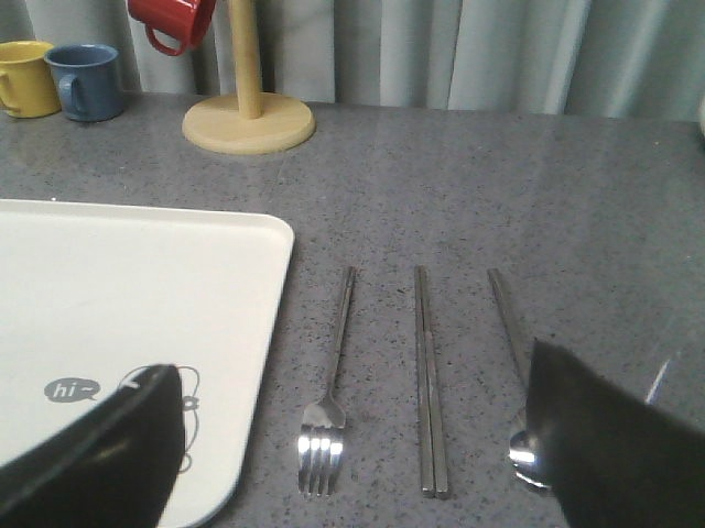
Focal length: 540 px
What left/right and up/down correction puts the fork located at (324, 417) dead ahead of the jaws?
Shift 1.8 centimetres to the left and 12.8 centimetres down.

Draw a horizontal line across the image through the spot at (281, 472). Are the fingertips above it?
Yes.

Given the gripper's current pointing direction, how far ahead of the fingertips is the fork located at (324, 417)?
I'd say 16.0 centimetres.

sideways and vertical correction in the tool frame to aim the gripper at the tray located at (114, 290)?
The alignment correction needed for the tray located at (114, 290) in the gripper's own frame is 17.5 centimetres to the left and 9.5 centimetres down.

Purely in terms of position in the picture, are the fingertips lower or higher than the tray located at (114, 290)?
The fingertips are lower in the picture.

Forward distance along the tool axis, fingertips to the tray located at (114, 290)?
Close to 26.1 centimetres.

